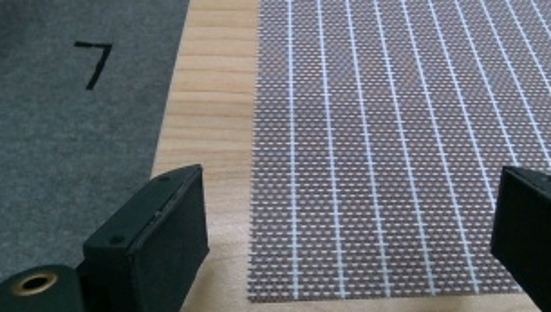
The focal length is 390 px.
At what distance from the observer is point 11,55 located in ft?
3.832

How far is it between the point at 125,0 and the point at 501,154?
1369 mm

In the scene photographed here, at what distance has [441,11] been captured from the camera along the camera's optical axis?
16.9cm

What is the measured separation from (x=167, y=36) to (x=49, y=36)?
330 millimetres

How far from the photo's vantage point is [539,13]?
169mm

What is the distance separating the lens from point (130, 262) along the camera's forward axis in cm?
6.4

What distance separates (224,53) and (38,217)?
2.986 feet

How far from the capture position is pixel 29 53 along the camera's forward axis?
1.171m

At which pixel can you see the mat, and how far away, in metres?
(403,130), 0.134 metres

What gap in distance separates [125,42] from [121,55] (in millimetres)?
51

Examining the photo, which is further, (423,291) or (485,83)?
(485,83)

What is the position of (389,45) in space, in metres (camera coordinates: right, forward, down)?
(0.047, 0.157, -0.045)

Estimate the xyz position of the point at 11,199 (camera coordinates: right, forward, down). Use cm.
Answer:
(-57.9, 92.6, 9.7)

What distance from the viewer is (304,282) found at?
10.8 centimetres

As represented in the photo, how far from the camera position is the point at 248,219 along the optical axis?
118mm

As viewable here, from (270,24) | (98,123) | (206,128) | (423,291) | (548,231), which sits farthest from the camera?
(98,123)

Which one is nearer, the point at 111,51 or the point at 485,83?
the point at 485,83

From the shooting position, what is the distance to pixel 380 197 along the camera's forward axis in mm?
121
